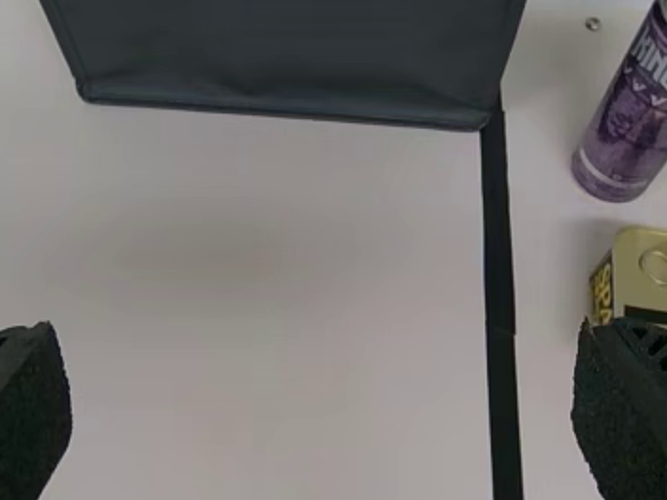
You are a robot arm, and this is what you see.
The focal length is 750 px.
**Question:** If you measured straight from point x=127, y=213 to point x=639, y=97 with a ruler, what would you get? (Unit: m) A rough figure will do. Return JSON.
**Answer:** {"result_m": 0.33}

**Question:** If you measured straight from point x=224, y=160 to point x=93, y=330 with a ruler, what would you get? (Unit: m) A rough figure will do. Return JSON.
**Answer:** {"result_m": 0.15}

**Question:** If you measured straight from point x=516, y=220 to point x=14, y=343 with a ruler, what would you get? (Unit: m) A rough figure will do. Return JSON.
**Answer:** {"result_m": 0.44}

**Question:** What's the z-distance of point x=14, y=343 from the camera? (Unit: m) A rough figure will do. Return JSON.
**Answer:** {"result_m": 0.10}

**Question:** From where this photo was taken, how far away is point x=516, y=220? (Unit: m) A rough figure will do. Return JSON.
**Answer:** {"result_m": 0.51}

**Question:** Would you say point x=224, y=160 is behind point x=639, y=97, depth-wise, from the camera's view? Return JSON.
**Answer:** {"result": true}

